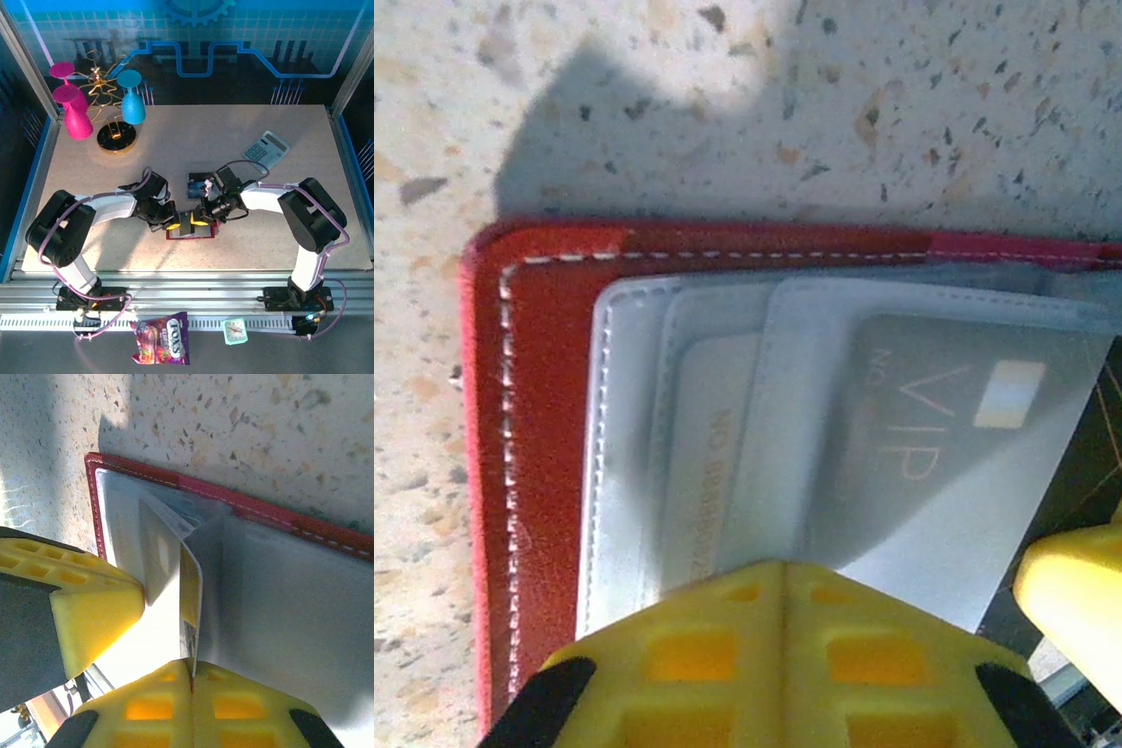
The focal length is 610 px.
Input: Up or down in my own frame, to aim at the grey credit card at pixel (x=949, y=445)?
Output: Up.
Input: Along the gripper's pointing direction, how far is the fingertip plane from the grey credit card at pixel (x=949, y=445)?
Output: 0.4 in.
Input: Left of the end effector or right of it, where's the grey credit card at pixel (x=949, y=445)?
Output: Right.
